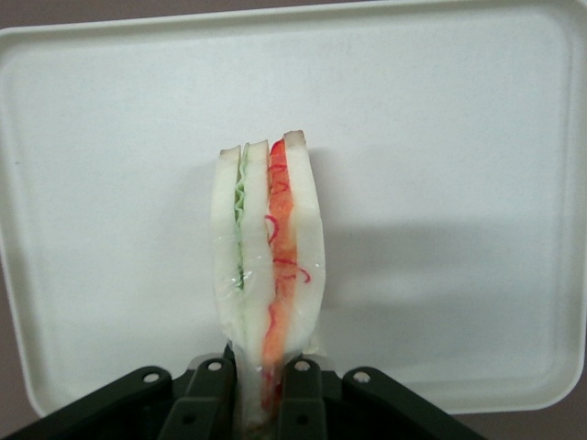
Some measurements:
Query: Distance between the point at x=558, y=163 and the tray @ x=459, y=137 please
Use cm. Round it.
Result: That's roughly 7 centimetres.
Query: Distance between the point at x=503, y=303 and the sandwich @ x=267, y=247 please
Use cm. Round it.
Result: That's roughly 19 centimetres.
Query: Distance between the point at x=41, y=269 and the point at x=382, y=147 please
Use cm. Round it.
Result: That's roughly 24 centimetres.
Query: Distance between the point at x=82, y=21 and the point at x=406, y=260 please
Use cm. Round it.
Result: That's roughly 25 centimetres.
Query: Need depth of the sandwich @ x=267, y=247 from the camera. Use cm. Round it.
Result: It's roughly 13 centimetres from the lens.
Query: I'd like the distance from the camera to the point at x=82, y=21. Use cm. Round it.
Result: 22 centimetres, roughly.
